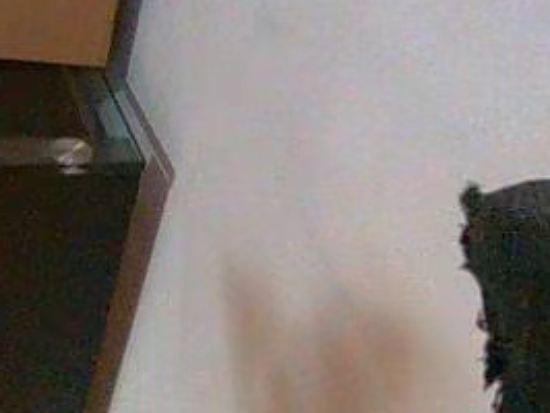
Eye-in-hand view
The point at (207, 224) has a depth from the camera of 52 centimetres.
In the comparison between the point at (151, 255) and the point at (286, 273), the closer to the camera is the point at (286, 273).
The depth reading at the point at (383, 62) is 34 centimetres.
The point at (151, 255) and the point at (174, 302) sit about 5 centimetres from each other.
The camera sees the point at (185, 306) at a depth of 56 centimetres.
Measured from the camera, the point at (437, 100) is 32 centimetres away.
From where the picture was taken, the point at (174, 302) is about 58 centimetres away.
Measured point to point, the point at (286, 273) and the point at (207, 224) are 10 centimetres apart.
